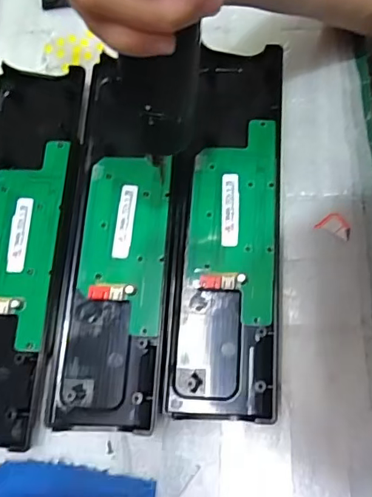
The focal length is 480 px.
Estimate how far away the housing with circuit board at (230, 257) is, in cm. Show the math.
Edge pixels: (237, 56), (220, 419)
Actual size ≈ 23.6 cm
Apparent size = √((237 − 220)² + (419 − 56)²) = 363 px
Distance from the camera = focal length × actual size ÷ apparent size = 480 × 23.6 ÷ 363 = 31.2 cm
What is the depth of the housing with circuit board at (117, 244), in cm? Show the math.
Edge pixels: (112, 60), (66, 431)
Actual size ≈ 24.0 cm
Apparent size = √((112 − 66)² + (431 − 60)²) = 374 px
Distance from the camera = focal length × actual size ÷ apparent size = 480 × 24.0 ÷ 374 = 30.8 cm
